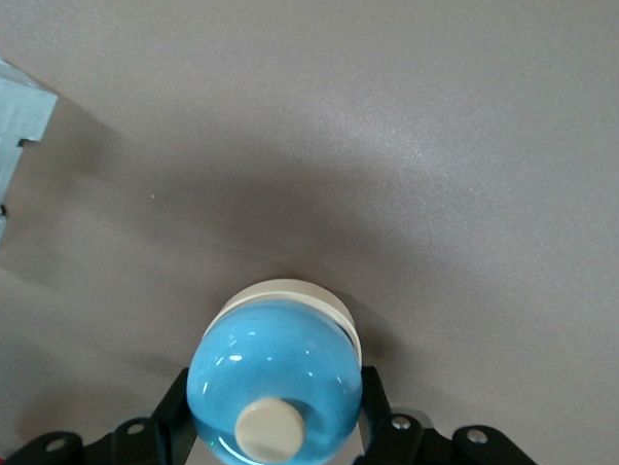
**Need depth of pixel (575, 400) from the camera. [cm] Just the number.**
15.9

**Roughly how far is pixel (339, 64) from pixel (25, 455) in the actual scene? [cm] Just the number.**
15.3

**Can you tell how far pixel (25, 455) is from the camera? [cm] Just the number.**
9.8

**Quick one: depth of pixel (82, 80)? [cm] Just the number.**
15.5

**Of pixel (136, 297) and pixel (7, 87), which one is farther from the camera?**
pixel (136, 297)

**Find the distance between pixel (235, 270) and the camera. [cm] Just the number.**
16.1

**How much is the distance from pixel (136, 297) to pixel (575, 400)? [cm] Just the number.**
18.4

